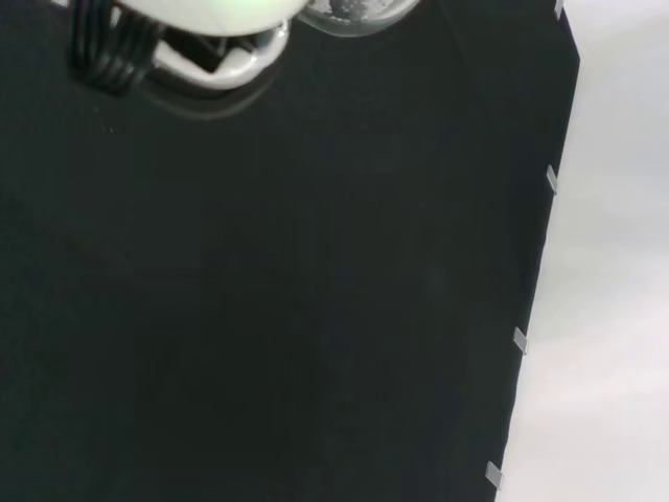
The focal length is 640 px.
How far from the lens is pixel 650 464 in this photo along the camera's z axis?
2.152 ft

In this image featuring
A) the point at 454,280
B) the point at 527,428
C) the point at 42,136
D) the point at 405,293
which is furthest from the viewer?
the point at 527,428

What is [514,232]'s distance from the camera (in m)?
0.792

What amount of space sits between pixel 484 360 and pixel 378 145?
29.8 cm

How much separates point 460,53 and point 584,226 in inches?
12.30

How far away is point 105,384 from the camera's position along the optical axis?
0.330m

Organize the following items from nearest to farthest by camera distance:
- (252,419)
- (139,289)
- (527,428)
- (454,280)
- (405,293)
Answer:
(139,289) → (252,419) → (405,293) → (454,280) → (527,428)

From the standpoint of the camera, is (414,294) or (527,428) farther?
(527,428)

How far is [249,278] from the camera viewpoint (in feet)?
1.362

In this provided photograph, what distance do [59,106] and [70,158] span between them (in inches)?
1.00

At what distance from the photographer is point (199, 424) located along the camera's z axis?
1.246ft

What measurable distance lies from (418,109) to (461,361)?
26.2 centimetres

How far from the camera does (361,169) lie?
1.712ft

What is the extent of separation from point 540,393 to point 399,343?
0.938ft

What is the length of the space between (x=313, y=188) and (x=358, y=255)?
0.250 feet

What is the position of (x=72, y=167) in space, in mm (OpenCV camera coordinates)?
(-131, -42, 318)

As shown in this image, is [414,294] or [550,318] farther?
[550,318]

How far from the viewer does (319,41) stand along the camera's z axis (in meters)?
0.480

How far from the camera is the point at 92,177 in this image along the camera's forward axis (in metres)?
0.326

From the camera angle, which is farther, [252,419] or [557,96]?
[557,96]

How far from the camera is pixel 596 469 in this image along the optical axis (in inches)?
27.02

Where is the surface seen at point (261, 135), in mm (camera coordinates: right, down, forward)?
(-51, -78, 427)

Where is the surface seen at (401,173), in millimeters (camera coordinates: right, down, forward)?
(58, -71, 575)
